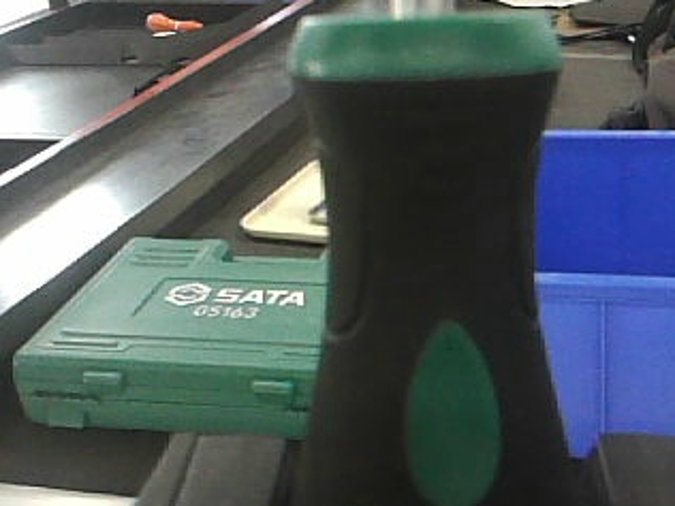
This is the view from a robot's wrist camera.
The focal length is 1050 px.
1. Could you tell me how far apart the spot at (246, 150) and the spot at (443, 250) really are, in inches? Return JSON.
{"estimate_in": 55.7}
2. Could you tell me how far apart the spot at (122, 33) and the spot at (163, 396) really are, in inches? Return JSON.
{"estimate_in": 84.8}
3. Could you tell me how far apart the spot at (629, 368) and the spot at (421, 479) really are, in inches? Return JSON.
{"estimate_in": 29.5}
